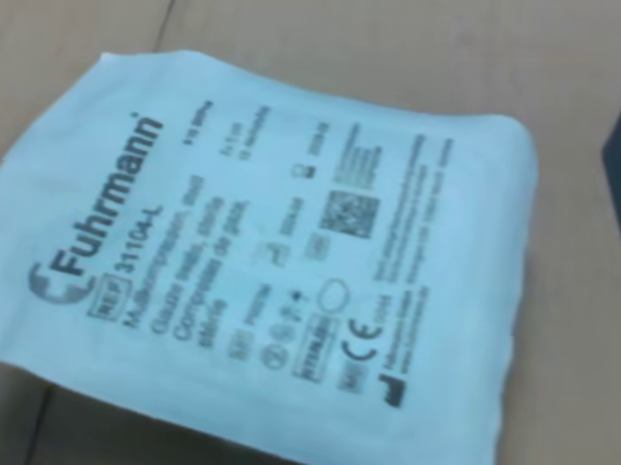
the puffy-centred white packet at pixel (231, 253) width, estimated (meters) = 0.09
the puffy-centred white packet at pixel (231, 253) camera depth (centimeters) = 15
